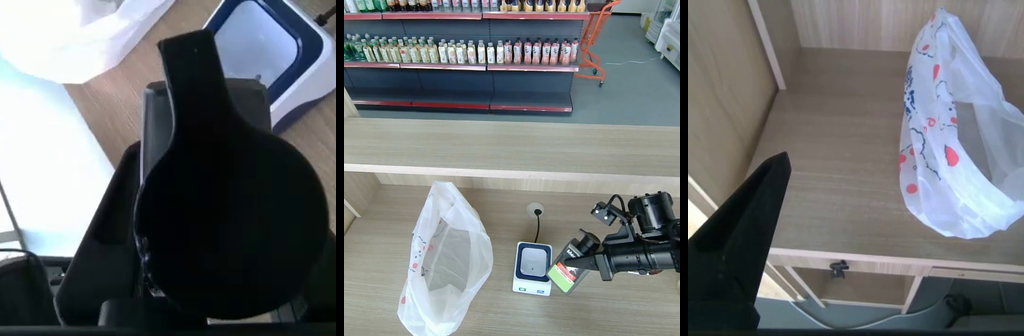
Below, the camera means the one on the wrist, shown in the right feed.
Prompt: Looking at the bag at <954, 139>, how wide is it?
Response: Best guess: 10.6 inches.

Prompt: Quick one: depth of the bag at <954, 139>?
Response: It's roughly 14.9 inches from the lens.

